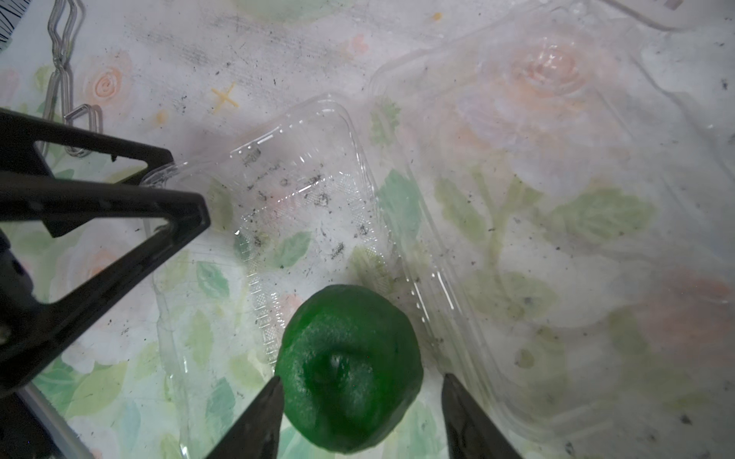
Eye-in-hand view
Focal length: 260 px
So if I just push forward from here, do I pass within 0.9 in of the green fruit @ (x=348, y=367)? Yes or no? yes
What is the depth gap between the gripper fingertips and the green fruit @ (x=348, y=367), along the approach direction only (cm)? 1.4 cm
